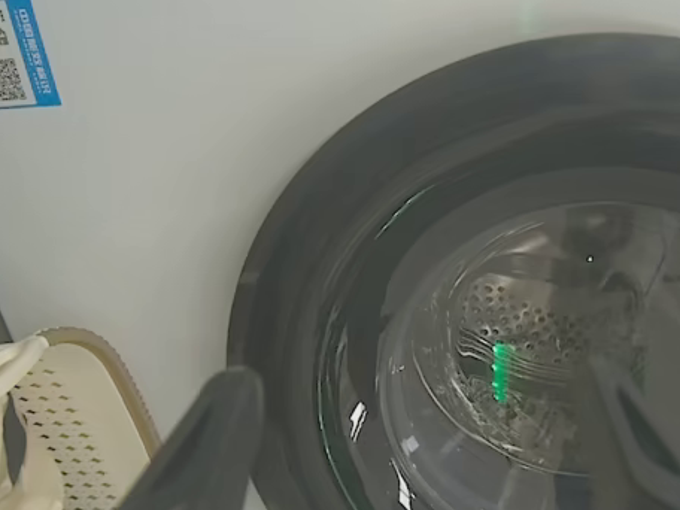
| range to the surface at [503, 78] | 15.3in. |
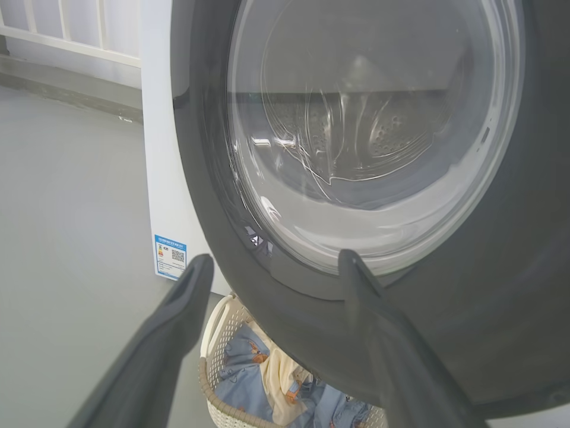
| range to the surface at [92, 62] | 56.7in. |
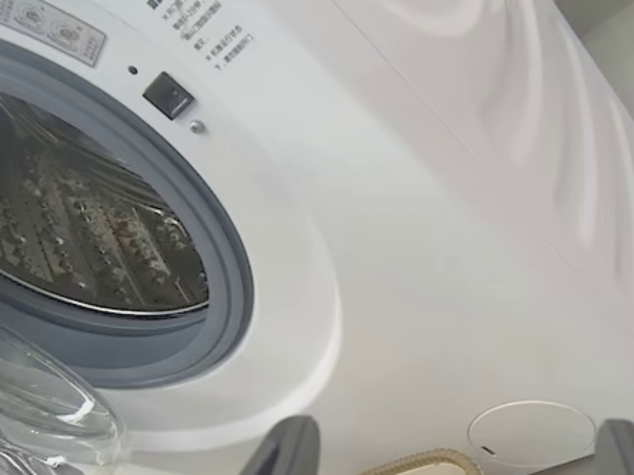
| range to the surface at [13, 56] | 18.0in. |
